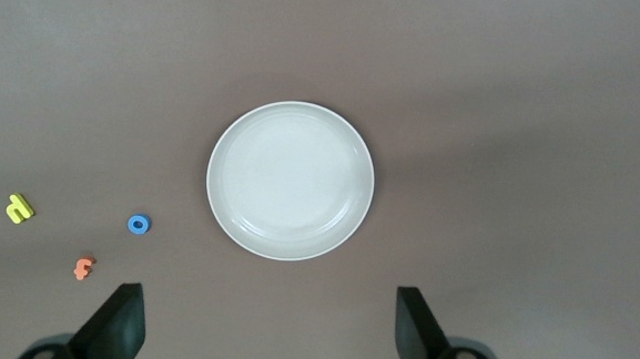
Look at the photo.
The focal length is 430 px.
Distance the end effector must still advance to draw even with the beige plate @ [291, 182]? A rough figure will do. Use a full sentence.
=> Counting only the direction the gripper points, the beige plate @ [291, 182] is ahead of the jaw tips by 14 inches.
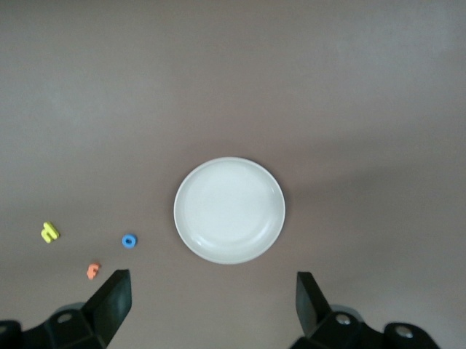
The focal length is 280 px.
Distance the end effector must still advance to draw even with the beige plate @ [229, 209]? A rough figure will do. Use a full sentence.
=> Counting only the direction the gripper points, the beige plate @ [229, 209] is ahead of the jaw tips by 14 inches.
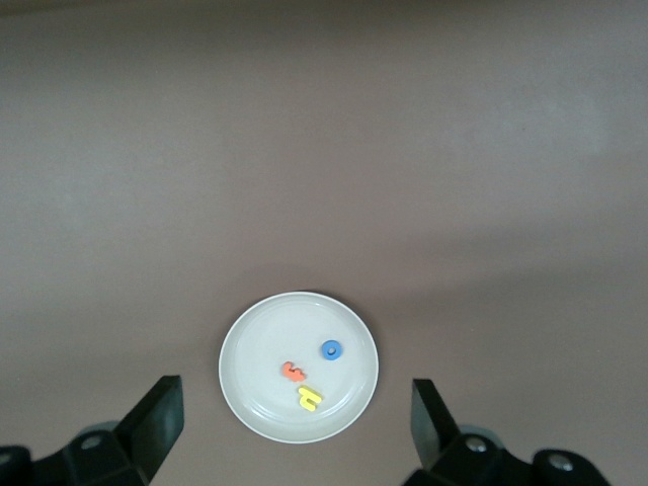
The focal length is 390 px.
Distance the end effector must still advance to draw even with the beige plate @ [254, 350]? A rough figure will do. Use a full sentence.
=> Counting only the direction the gripper points, the beige plate @ [254, 350] is ahead of the jaw tips by 13 inches.
